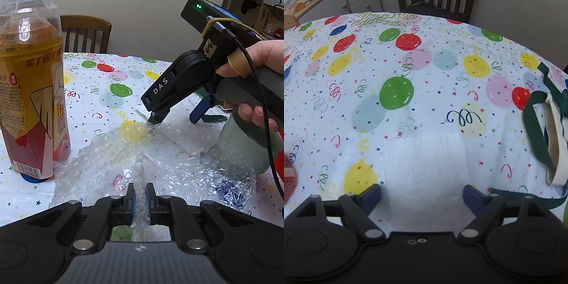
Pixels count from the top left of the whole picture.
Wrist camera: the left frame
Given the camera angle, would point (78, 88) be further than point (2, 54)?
Yes

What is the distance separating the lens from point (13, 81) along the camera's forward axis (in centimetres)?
10.5

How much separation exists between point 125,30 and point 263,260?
1.164m

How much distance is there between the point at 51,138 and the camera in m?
0.155

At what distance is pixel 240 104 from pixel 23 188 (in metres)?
0.242

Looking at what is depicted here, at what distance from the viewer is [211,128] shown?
309 millimetres

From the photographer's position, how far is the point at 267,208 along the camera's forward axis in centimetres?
20.7

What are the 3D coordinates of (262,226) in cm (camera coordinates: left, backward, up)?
(-4.8, -6.0, -3.3)

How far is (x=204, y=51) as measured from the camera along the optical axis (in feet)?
0.545

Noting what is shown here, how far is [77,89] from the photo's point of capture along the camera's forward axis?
1.044ft

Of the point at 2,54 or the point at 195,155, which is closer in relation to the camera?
the point at 2,54

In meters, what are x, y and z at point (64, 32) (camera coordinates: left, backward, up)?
(0.427, -0.879, 0.605)

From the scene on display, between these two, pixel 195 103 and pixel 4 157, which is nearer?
pixel 4 157

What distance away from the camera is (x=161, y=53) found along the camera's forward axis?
113.7 cm

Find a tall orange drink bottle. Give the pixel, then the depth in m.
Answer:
[28,93], 0.117 m

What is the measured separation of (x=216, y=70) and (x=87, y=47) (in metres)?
0.979

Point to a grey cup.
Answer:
[250, 145]

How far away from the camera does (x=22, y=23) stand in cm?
9.0

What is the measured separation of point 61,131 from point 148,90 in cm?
10.0
